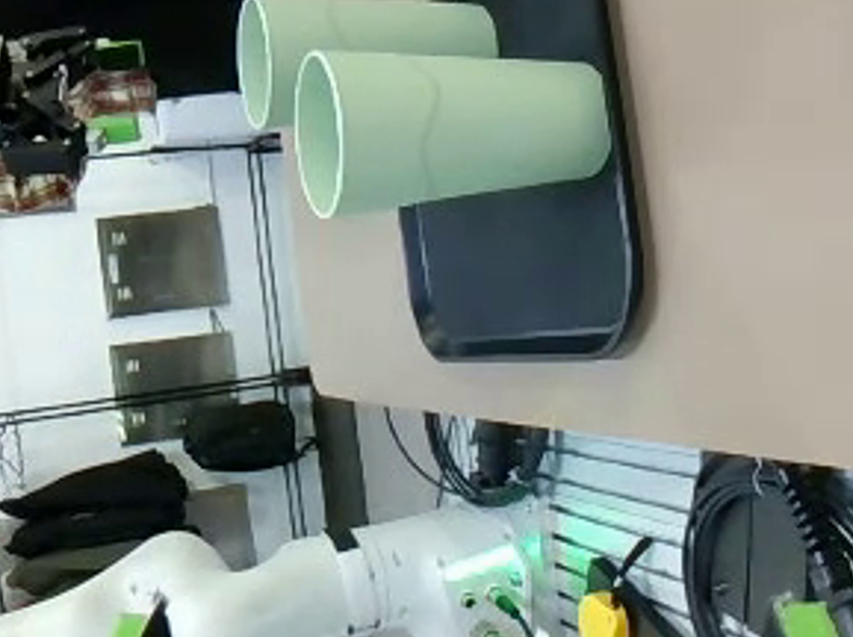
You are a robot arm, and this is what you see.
the cup @ (399,128) real width: 0.07 m
true length of the cup @ (399,128): 0.17 m
